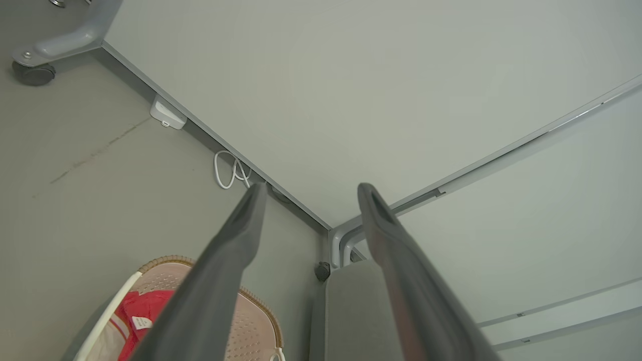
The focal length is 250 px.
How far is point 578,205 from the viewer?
839 millimetres

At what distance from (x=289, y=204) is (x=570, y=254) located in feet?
4.044

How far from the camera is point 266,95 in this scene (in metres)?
0.652

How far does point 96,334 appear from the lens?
0.842ft

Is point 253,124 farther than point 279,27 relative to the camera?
Yes

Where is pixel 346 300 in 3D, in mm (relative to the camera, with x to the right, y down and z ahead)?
(64, 328, 626)

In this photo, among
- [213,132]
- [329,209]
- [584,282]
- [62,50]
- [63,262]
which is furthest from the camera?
[584,282]

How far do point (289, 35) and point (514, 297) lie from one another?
1.616 m

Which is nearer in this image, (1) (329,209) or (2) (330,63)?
(2) (330,63)

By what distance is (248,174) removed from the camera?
2.832 ft

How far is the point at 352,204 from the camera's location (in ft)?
2.925

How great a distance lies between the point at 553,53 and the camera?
1.838 feet

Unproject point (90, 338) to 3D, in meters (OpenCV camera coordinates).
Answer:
(-0.256, 0.184, 0.252)

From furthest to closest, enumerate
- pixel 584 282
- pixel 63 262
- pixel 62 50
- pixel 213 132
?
pixel 584 282
pixel 213 132
pixel 62 50
pixel 63 262

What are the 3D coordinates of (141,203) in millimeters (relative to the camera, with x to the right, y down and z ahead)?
(-403, 70, 536)

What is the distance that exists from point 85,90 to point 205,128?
0.932 ft

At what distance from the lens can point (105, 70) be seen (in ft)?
2.054

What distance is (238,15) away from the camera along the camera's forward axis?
1.771ft

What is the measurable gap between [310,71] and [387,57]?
0.191 m

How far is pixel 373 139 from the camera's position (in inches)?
28.46

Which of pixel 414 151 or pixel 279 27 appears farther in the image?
pixel 414 151

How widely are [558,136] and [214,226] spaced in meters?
1.010

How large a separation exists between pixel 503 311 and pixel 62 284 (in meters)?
1.855
